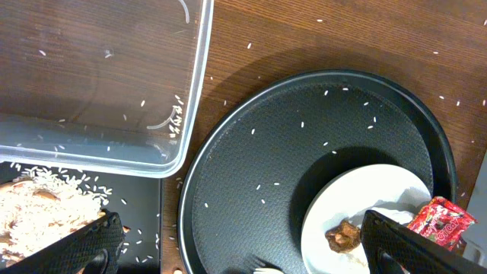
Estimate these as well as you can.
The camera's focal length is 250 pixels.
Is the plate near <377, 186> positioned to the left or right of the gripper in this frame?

right

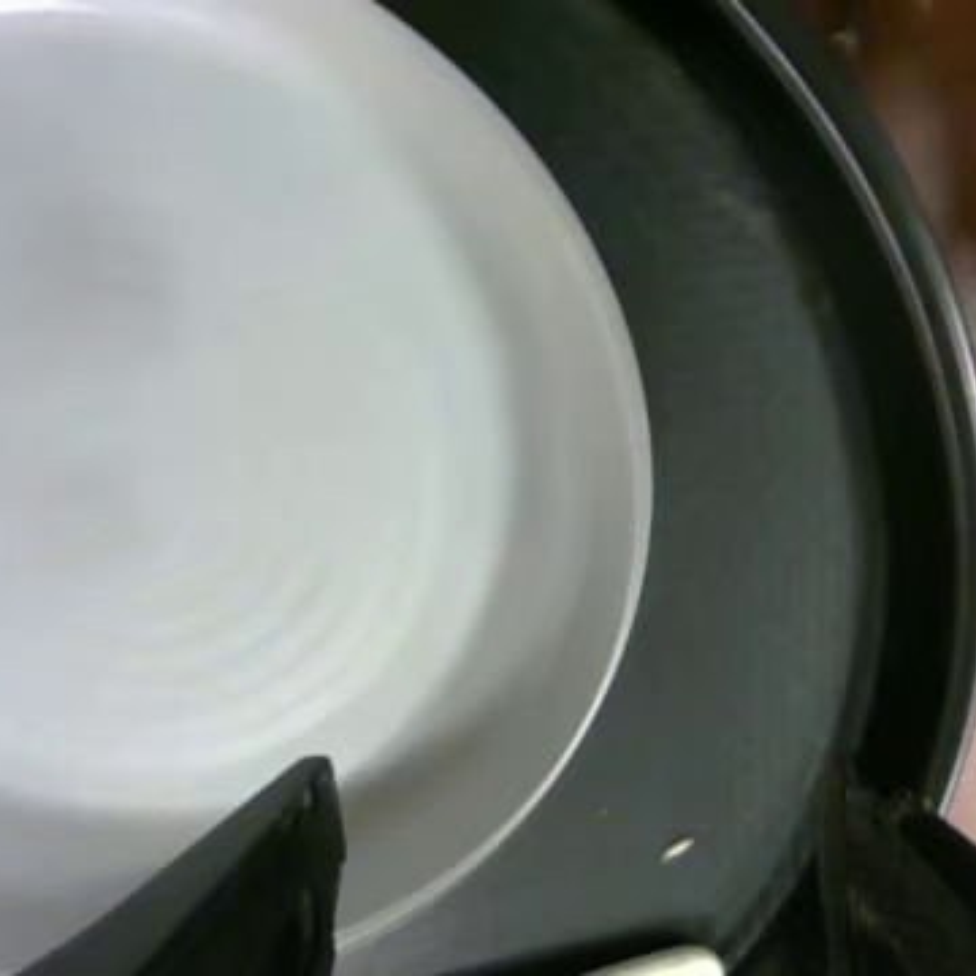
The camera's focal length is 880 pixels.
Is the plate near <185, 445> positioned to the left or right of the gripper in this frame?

left

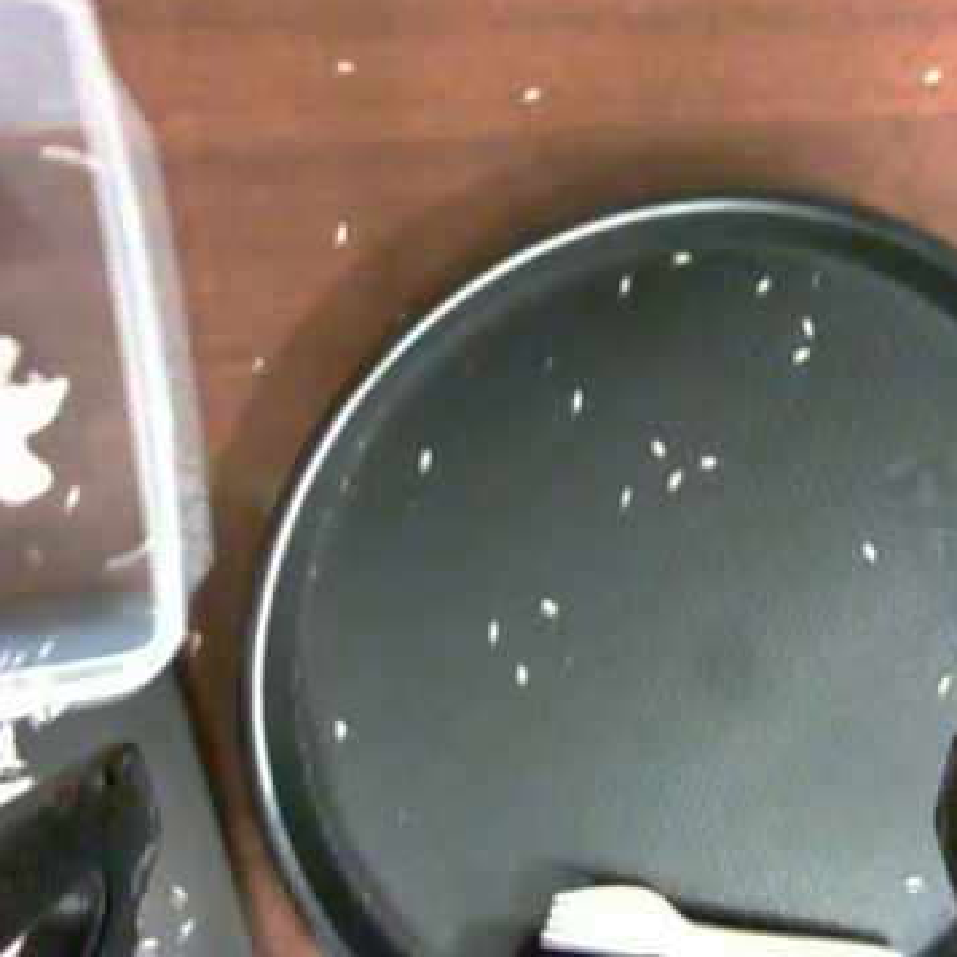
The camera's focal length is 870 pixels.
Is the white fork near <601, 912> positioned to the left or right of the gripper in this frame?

right

